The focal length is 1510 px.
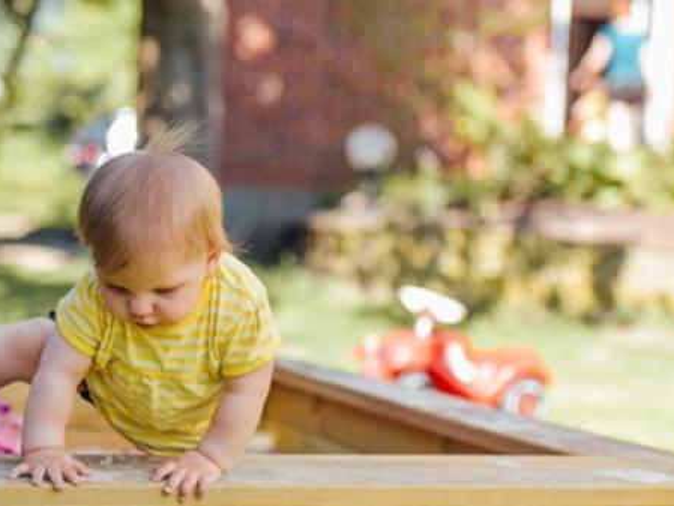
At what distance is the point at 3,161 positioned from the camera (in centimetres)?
2583

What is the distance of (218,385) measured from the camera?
2428 millimetres

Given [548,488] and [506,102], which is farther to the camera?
[506,102]

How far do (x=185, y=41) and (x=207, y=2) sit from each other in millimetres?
273

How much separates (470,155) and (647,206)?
247 centimetres

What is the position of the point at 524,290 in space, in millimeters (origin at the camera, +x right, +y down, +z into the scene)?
(1213, 243, 9815)

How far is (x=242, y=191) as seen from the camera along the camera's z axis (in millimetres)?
11938

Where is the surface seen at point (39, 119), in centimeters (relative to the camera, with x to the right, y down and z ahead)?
(-423, -190, 2142)

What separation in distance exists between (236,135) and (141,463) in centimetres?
981

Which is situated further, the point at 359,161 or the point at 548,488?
the point at 359,161

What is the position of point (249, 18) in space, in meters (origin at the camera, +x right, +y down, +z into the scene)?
(-0.68, -1.84, 11.88)

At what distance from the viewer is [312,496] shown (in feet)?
7.23

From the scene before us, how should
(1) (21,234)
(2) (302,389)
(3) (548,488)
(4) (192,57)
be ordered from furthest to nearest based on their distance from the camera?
(1) (21,234) → (4) (192,57) → (2) (302,389) → (3) (548,488)

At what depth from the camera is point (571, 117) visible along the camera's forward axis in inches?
483

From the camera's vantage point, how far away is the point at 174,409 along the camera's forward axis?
246cm

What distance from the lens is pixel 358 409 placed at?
3.83 meters

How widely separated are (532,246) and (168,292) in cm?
770

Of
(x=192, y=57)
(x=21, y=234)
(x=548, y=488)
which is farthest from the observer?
(x=21, y=234)

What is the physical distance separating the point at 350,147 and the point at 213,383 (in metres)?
9.34

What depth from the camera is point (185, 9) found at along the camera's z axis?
908 centimetres

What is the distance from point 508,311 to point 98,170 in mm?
7663

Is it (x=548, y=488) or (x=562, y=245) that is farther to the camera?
(x=562, y=245)

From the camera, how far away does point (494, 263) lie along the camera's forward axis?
9.95 m
